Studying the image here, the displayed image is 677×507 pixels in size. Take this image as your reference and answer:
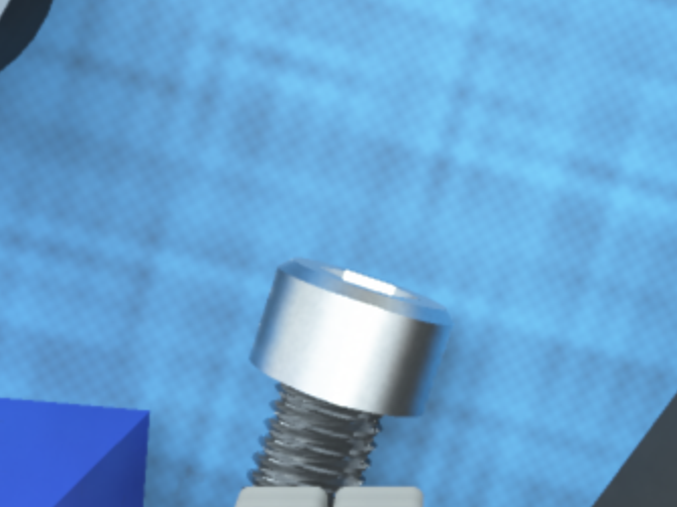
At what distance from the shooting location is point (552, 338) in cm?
15.3

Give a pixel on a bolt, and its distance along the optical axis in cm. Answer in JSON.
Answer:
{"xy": [342, 368], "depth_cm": 12.9}

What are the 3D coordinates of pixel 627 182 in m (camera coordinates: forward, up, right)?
(0.151, 0.010, 0.042)

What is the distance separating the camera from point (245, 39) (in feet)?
0.497

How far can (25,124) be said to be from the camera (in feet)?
0.504

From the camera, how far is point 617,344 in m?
0.152

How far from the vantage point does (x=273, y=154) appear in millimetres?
153

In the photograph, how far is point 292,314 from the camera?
132 millimetres

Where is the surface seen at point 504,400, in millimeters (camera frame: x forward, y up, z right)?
(154, -22, 25)

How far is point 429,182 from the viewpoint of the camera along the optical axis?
152 millimetres

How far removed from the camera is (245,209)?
0.153 meters
